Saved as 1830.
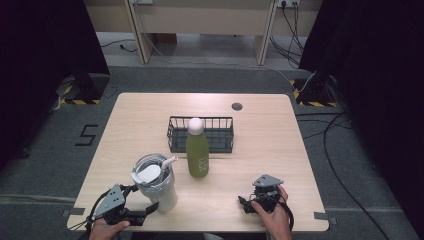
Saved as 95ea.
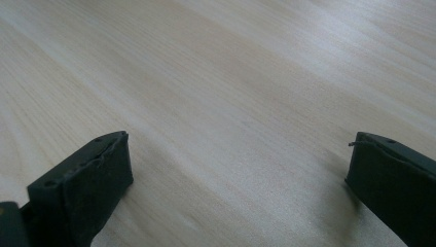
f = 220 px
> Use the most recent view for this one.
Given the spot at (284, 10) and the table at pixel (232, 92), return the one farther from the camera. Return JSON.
{"value": "spot at (284, 10)"}
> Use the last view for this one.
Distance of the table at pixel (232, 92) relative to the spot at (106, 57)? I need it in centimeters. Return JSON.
{"value_cm": 7.7}
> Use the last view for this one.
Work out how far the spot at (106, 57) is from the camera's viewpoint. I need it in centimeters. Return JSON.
{"value_cm": 13.1}
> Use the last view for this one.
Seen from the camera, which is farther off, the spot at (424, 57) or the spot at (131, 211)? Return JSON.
{"value": "spot at (424, 57)"}
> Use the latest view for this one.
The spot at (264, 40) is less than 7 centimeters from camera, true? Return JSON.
{"value": false}
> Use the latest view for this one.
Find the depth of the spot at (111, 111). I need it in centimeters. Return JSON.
{"value_cm": 11.4}
